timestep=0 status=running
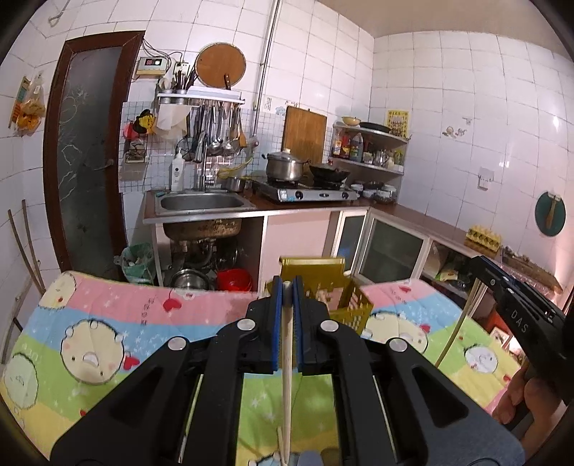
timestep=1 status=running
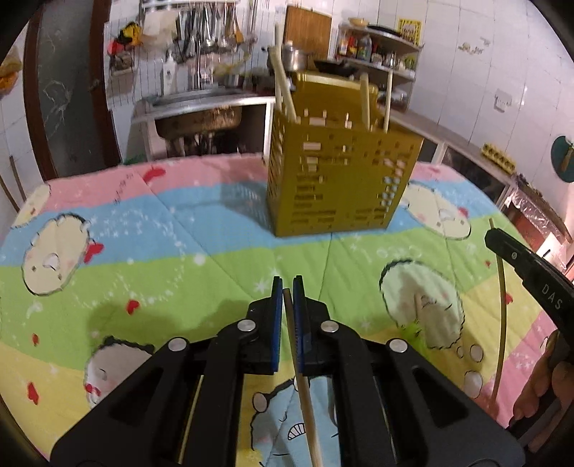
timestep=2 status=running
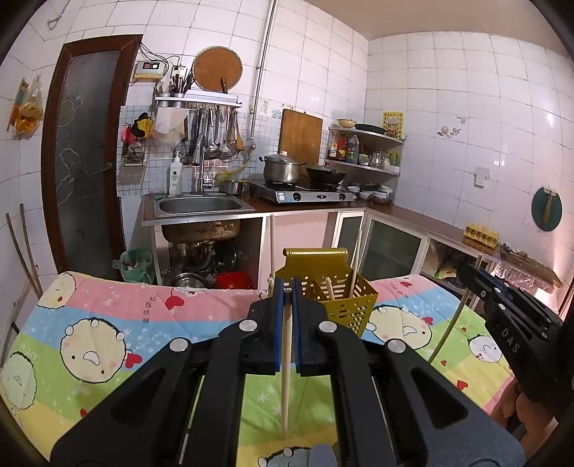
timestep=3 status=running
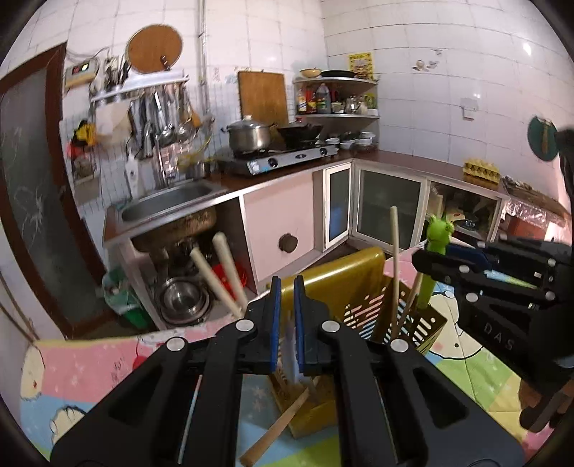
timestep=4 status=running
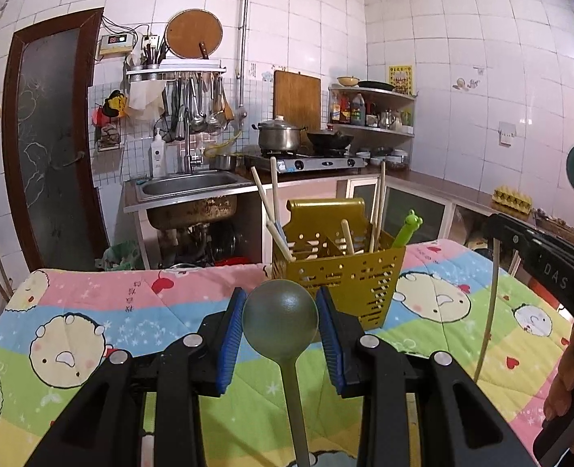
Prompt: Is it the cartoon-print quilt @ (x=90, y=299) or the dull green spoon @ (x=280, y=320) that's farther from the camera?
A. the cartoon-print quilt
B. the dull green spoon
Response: A.

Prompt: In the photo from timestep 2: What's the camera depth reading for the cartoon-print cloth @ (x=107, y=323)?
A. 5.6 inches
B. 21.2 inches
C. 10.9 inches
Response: C.

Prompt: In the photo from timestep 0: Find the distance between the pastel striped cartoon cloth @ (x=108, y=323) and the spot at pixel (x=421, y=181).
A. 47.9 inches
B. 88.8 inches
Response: B.

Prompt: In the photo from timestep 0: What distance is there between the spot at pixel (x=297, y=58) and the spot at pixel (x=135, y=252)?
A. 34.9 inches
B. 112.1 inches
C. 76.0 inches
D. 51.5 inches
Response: C.

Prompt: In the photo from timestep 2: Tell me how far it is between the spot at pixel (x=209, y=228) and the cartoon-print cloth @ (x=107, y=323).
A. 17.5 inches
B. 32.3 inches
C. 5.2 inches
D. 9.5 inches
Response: B.

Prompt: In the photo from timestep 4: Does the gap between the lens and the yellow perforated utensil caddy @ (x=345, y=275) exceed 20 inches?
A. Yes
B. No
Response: B.

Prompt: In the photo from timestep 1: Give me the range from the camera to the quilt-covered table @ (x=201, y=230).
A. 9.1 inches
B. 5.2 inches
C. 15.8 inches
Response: A.

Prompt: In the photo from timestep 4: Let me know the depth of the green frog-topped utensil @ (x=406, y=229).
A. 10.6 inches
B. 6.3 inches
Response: A.

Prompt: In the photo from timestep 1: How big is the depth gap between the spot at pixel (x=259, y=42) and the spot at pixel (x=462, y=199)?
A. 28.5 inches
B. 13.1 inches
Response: A.

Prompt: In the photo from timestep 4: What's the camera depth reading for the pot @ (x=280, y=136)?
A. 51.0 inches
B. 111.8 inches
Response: A.

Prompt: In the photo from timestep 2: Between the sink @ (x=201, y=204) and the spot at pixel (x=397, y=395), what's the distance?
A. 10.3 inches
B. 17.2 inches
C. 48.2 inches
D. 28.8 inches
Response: C.

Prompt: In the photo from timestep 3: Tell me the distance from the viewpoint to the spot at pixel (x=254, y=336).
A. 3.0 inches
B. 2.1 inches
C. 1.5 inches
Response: A.

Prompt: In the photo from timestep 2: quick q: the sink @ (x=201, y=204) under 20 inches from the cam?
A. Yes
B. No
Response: B.

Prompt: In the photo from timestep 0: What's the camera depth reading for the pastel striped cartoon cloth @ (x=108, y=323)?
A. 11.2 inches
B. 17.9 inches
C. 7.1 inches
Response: A.

